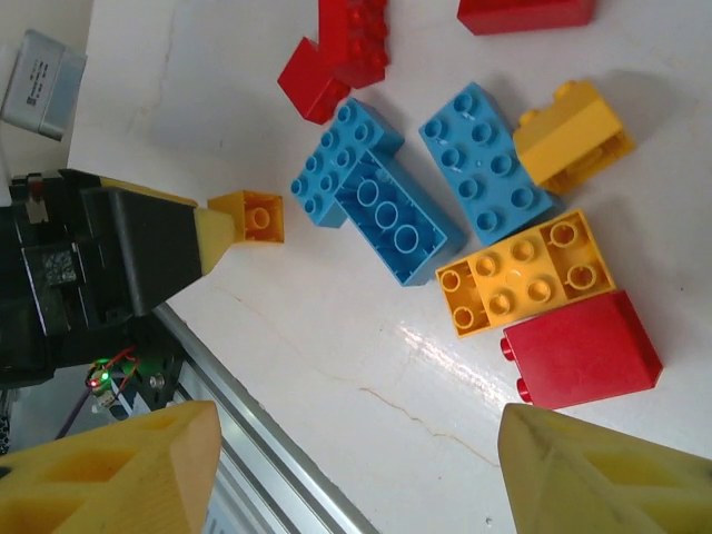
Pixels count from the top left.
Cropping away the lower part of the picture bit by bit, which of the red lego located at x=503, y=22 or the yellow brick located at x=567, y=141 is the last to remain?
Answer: The red lego
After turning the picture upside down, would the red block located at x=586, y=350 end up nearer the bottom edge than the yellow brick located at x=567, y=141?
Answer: No
